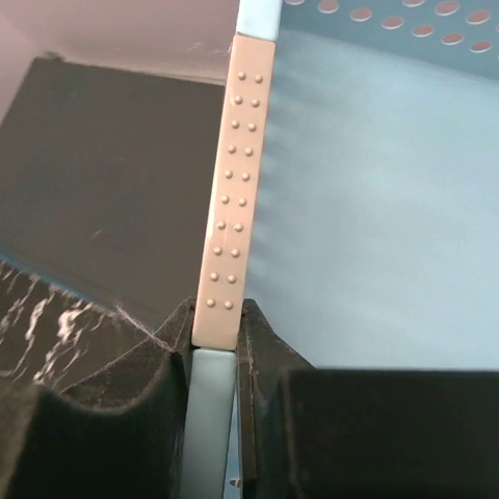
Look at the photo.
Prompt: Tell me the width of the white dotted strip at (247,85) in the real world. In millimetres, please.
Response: Looks like 11 mm.

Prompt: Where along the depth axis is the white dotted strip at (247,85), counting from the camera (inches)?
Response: The depth is 5 in.

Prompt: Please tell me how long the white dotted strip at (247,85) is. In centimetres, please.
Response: Around 8 cm long.

